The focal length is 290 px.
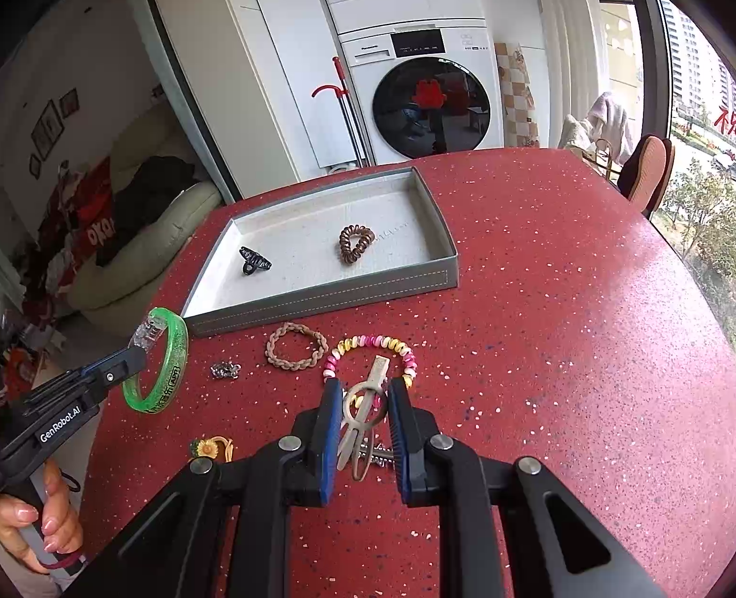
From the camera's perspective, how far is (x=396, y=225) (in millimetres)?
343

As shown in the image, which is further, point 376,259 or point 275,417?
point 376,259

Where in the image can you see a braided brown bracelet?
[295,365]

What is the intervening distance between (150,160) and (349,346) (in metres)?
1.504

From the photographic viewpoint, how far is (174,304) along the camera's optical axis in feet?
1.215

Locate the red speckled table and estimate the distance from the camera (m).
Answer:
[562, 322], 0.207 m

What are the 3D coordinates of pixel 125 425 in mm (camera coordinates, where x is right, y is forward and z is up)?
(-294, 239, -148)

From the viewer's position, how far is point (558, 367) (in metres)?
0.184

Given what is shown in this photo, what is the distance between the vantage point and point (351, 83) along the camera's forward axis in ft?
3.117

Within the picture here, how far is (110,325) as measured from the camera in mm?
1034

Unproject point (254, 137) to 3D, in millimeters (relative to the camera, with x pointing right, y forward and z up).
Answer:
(-403, 890, 591)

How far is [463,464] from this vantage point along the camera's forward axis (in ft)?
0.202

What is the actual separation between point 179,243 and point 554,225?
103.7 centimetres

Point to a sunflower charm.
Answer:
(209, 448)

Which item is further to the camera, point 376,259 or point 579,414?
point 376,259

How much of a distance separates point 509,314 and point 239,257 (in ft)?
1.154

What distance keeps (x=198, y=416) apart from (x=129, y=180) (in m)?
1.677

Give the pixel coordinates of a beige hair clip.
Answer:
(366, 410)

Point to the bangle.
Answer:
(178,365)

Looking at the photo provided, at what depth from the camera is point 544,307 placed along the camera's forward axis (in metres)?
0.222

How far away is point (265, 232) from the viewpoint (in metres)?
0.419

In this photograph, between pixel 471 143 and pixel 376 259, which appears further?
pixel 471 143
